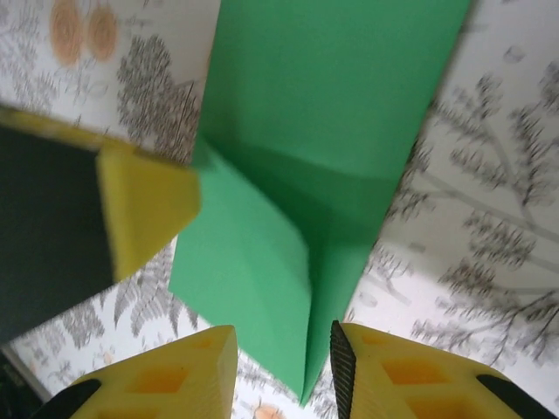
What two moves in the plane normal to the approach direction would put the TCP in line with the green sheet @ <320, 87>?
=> It needs 1.3 centimeters right and 6.0 centimeters up.
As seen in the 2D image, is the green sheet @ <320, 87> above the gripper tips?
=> Yes.
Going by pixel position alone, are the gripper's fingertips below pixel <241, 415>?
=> No.
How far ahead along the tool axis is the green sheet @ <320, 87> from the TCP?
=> Still 5.9 centimeters.
